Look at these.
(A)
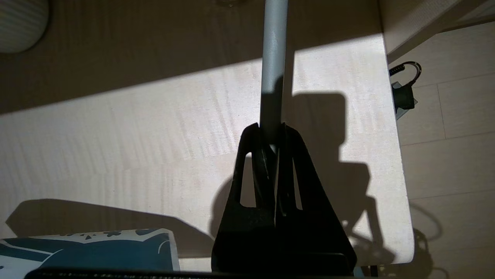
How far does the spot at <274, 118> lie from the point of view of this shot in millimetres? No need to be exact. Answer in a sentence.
The camera is 115 mm from the spot at <274, 118>.
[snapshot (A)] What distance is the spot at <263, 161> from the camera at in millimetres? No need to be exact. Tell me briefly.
Close to 111 mm.
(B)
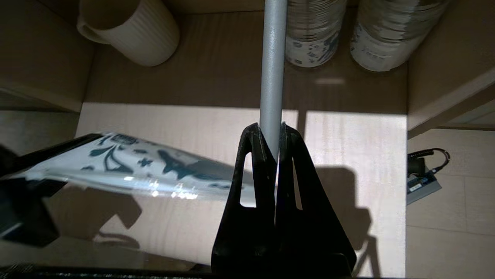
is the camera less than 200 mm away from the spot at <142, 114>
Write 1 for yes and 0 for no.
0
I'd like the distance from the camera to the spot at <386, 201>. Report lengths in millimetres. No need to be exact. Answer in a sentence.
Its depth is about 267 mm.
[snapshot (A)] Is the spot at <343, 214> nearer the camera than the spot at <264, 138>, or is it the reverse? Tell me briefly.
Should be the spot at <264, 138>.
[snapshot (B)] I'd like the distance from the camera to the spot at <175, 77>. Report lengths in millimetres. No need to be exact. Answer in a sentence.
I'd say 389 mm.
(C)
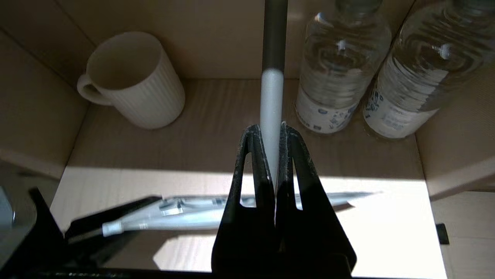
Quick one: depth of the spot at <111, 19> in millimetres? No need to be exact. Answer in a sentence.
It's roughly 322 mm from the lens.
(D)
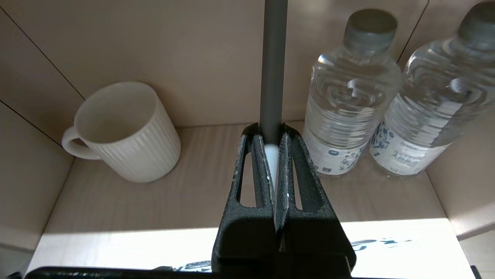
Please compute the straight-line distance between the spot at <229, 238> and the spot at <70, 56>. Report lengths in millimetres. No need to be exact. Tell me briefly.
Straight line: 333 mm.
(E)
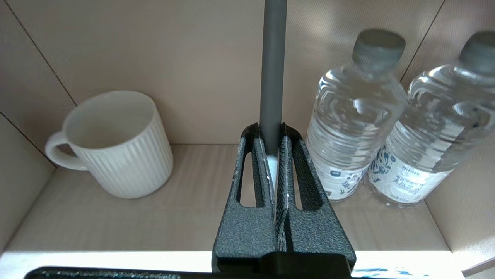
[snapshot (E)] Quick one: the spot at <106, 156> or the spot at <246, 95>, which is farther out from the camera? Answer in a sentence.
My answer is the spot at <246, 95>.
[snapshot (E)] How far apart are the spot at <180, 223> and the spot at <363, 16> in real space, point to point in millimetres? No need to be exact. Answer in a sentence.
They're about 291 mm apart.
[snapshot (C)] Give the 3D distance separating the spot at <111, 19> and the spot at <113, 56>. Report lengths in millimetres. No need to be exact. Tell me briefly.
Around 47 mm, point to point.
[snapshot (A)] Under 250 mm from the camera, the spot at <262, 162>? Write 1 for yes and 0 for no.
1
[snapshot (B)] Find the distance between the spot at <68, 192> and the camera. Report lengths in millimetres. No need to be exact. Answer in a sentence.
The spot at <68, 192> sits about 406 mm away.
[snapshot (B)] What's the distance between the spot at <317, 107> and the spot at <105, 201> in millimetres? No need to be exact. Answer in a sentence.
That's roughly 341 mm.
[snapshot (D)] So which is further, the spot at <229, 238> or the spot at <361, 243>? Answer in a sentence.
The spot at <361, 243> is more distant.
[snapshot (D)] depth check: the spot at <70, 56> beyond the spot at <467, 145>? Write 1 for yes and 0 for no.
1
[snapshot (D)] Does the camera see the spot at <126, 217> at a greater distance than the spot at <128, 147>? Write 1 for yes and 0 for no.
1
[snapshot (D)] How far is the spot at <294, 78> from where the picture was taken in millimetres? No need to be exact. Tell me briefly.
Looks like 297 mm.
